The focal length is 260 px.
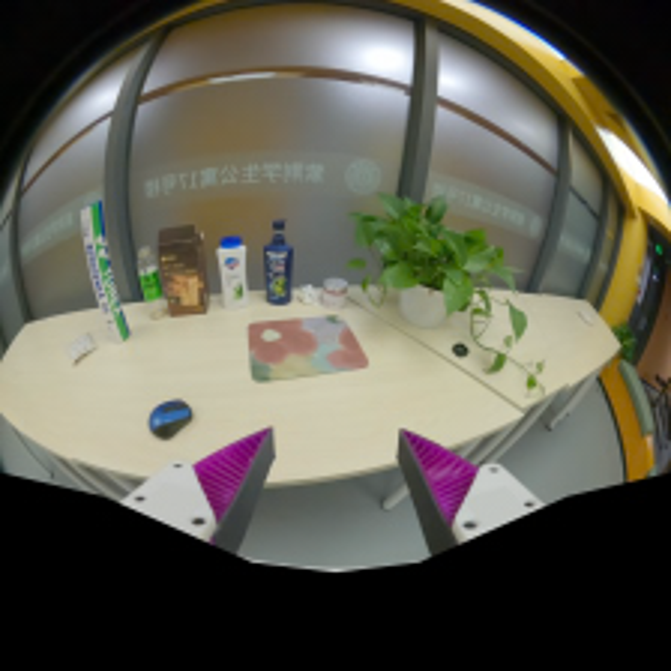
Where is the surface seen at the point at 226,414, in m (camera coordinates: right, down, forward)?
(-0.199, 0.145, 0.431)

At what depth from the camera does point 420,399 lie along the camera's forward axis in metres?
0.51

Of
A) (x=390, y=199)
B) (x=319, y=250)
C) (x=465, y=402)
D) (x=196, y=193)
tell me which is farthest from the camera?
(x=319, y=250)

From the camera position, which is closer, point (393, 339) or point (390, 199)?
point (390, 199)

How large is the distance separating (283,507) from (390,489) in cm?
49.7

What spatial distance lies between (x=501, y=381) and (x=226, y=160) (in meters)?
1.00

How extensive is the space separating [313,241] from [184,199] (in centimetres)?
46.4

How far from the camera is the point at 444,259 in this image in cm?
58.7

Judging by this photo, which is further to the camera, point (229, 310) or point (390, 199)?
point (229, 310)

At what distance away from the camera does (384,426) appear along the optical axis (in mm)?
452

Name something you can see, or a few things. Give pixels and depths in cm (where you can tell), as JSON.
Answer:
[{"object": "pale curved table", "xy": [316, 420], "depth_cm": 44.9}, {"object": "leafy potted plant", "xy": [429, 253]}, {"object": "dark mouse", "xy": [172, 417], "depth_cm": 36.9}, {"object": "dark bottle", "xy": [280, 265], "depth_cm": 66.6}, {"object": "brown packet", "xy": [181, 271], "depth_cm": 57.9}, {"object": "green box", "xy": [109, 271]}]

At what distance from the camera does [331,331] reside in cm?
66.5

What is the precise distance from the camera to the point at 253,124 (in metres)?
0.55

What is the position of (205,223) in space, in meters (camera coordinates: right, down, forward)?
(-0.419, -0.358, 0.711)

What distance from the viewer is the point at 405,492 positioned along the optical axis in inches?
33.78

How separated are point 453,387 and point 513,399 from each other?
0.18 metres

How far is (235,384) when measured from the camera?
1.607 feet

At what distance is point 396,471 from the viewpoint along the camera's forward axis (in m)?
1.12
